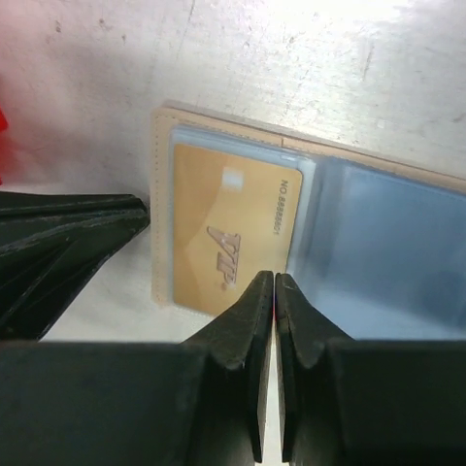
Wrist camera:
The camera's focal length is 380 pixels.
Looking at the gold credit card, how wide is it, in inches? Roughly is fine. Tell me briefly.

Looks like 2 inches.

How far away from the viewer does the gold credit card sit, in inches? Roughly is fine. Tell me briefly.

6 inches or so.

